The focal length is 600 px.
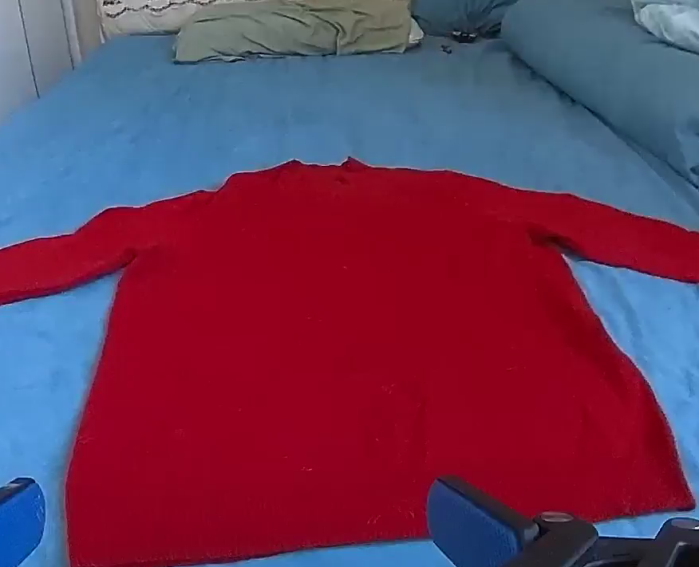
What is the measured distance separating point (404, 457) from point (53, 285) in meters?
0.377

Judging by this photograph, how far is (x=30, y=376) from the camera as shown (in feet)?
1.392

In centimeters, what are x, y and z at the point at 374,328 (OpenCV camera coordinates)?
(2.1, 3.7, 48.2)

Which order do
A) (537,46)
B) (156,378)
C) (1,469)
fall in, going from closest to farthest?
(1,469) → (156,378) → (537,46)

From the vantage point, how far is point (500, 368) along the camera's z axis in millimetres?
448

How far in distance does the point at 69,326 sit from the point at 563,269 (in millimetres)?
476

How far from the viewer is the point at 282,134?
2.950 feet

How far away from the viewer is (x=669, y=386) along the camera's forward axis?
43.7 centimetres

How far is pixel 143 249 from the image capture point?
58.5cm

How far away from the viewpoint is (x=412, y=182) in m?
0.734

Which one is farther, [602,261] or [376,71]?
[376,71]

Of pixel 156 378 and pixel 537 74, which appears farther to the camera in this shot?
pixel 537 74

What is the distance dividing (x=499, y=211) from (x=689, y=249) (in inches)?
9.45

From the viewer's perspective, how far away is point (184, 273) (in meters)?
0.551

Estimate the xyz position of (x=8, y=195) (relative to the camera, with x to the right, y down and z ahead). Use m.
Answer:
(-0.465, -0.134, 0.718)

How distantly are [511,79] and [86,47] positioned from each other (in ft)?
4.738

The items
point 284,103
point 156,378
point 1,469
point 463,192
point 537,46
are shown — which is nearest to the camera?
point 1,469

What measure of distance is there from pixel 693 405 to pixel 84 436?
474 mm

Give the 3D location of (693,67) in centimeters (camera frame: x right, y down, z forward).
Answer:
(55.8, -34.9, 77.9)

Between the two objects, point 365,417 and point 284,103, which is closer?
point 365,417

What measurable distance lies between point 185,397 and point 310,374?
9.4 centimetres

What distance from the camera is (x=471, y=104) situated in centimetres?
105.8

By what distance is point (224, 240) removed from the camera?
60.1 centimetres
